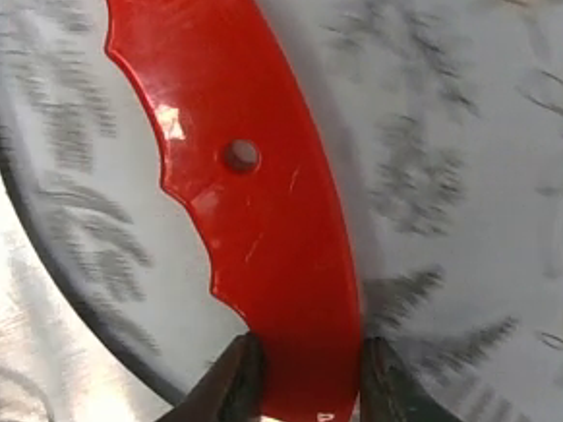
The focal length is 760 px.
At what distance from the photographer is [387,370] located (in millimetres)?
121

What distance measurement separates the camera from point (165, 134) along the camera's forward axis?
0.446 feet

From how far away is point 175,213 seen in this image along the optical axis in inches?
5.63

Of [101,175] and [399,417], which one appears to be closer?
[399,417]

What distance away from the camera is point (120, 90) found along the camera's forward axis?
0.14 meters

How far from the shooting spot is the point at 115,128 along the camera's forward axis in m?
0.14

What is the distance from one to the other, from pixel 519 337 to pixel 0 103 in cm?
10.8

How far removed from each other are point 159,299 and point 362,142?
49mm

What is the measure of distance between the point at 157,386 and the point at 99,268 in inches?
1.07

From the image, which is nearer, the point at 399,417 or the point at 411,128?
the point at 399,417

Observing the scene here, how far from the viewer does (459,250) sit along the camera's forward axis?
0.474 feet

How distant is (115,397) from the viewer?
6.06 inches

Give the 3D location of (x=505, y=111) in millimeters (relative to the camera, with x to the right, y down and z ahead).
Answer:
(41, -18, 137)

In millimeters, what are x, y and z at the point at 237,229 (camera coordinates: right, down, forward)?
(-8, 4, 140)

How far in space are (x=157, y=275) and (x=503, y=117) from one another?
0.07m

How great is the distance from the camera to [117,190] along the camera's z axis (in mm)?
142

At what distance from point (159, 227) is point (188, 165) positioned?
0.048 feet

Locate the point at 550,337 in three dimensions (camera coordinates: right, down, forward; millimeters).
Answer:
(54, 26, 149)

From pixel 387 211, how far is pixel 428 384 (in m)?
0.04

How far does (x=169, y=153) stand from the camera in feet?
0.45
